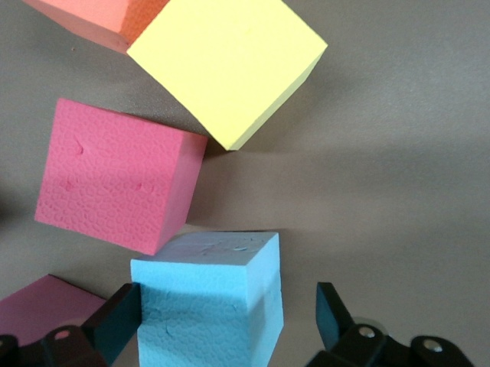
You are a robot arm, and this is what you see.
For the light blue block at pixel (211, 300) and the yellow block at pixel (232, 57), the object closer to the fingertips of the gripper is the light blue block.
Out of the orange block at pixel (112, 23) and the deep pink block at pixel (121, 172), the one positioned farther from the gripper's fingertips is the orange block.
